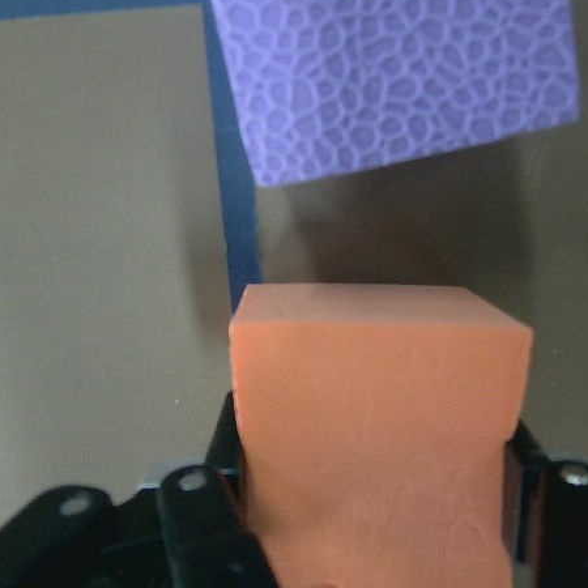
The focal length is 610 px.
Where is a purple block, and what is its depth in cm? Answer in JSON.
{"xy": [390, 65], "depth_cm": 10.3}
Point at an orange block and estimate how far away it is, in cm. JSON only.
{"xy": [376, 366], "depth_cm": 12.5}
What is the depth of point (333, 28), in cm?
10.2
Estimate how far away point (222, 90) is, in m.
0.17
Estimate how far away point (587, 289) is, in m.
0.18
